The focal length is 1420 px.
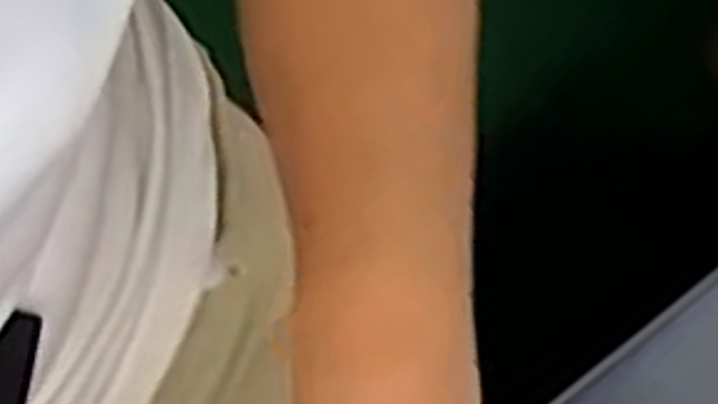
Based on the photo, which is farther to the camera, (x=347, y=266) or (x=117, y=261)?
(x=117, y=261)

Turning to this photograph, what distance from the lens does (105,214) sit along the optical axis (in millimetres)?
392

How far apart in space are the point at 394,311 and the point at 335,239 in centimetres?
2.2

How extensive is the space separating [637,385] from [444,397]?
0.167 meters

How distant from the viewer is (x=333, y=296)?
0.318 m

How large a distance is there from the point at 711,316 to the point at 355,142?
20.4cm

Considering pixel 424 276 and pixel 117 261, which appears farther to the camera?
pixel 117 261

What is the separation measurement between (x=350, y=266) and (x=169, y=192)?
12.1 centimetres

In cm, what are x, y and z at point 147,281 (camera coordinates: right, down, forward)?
(-6.2, 2.3, 41.6)

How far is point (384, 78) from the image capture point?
1.092 feet

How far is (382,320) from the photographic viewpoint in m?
0.313

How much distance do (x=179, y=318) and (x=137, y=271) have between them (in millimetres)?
27

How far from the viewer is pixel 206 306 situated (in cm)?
44.2

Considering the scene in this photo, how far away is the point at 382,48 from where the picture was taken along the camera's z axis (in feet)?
1.101

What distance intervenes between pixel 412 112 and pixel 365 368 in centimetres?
6.3

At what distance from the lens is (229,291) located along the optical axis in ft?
1.469

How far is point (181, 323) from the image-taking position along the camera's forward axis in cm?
43.1

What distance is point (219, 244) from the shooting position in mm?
446

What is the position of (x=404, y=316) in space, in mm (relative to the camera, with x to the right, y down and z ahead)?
(10, 25, 317)

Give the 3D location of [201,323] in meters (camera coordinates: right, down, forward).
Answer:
(-0.049, 0.038, 0.444)
